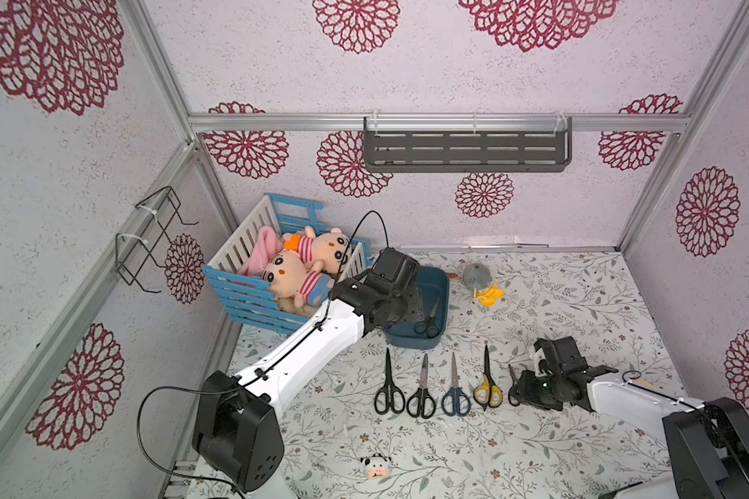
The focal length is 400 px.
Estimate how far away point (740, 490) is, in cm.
44.0
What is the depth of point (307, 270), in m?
1.014
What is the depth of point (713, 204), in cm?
91.6
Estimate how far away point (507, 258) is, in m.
1.227
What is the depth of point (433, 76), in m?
0.901
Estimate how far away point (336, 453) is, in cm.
85.3
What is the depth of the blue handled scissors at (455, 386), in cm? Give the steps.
Real size ≈ 13.6 cm
Opposite edges: (455, 359), (455, 414)
Size in the image = 414 - 359 = 55 px
Depth = focal length × real size / size in the image = 400 × 13.6 / 55 = 98.9 cm
